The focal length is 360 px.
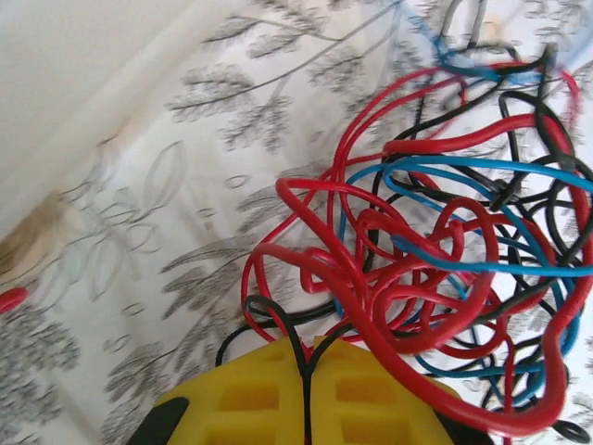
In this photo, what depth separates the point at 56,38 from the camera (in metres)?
0.062

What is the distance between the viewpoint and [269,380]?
71 mm

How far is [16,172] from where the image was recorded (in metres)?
0.066

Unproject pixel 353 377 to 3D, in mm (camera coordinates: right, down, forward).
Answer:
(11, 31, 71)

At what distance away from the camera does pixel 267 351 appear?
8.2cm

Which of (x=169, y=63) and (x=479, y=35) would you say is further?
(x=479, y=35)

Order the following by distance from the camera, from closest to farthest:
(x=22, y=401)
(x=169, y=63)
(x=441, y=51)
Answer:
1. (x=169, y=63)
2. (x=22, y=401)
3. (x=441, y=51)

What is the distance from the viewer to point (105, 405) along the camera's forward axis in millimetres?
102

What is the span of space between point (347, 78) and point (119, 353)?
0.360 feet

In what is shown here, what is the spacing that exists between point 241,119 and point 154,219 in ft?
0.129

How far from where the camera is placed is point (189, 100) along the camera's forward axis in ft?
0.347

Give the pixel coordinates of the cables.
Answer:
[435, 269]

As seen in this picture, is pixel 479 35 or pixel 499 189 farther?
pixel 479 35

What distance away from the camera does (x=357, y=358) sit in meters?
0.077

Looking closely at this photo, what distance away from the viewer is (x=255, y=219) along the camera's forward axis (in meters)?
0.112

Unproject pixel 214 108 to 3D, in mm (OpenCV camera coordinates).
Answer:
(-25, -34, 108)

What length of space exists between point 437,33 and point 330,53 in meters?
0.041

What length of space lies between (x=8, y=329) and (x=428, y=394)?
0.106 m
